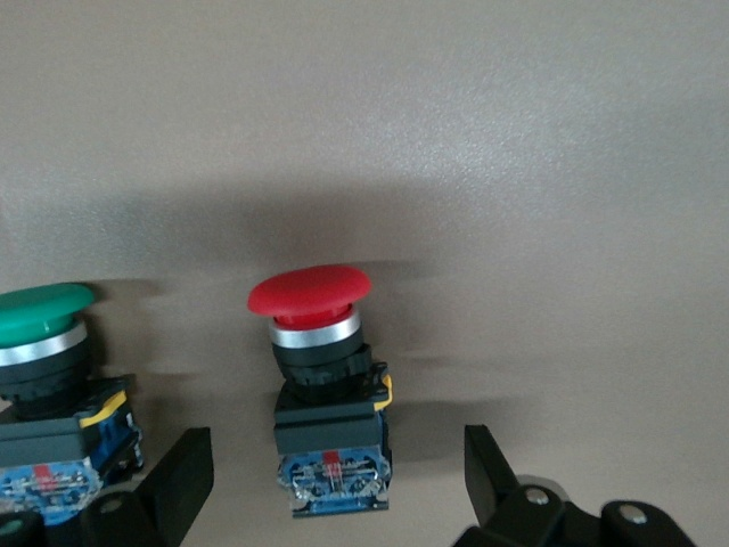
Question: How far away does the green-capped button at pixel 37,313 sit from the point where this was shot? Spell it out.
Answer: Fourteen centimetres.

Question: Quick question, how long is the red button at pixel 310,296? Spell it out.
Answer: Four centimetres.

